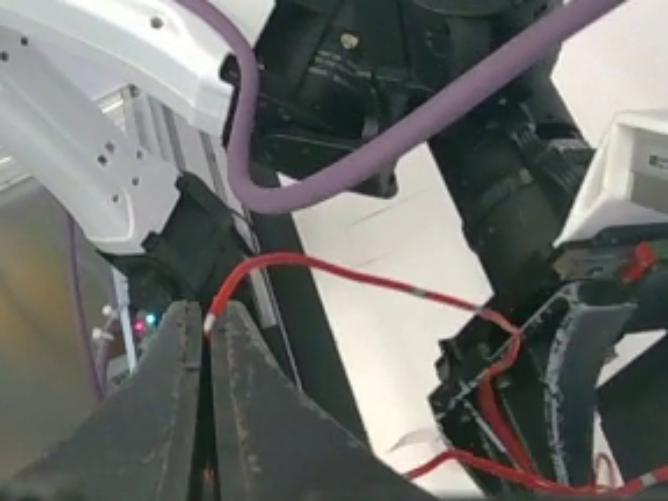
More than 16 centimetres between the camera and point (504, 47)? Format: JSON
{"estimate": true}
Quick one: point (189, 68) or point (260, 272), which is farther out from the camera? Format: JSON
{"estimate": "point (260, 272)"}
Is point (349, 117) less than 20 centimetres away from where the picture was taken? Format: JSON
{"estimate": false}
